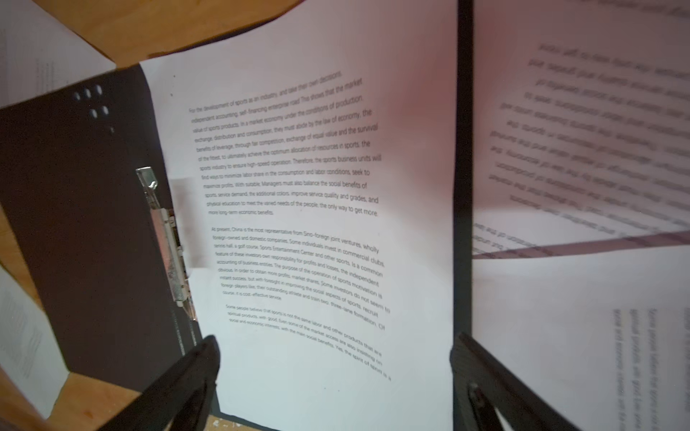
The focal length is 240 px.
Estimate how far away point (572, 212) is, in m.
0.119
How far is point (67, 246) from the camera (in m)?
0.262
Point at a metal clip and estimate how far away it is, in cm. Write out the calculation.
Location: (161, 216)
Edges: (147, 166), (191, 318)
Size in pixels = √((191 - 147)² + (318 - 166)²) = 158 px
Real size ≈ 13.2 cm
Distance = focal length · real size / size in pixels = 240 · 13.2 / 158 = 20.1 cm
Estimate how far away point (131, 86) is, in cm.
18.6
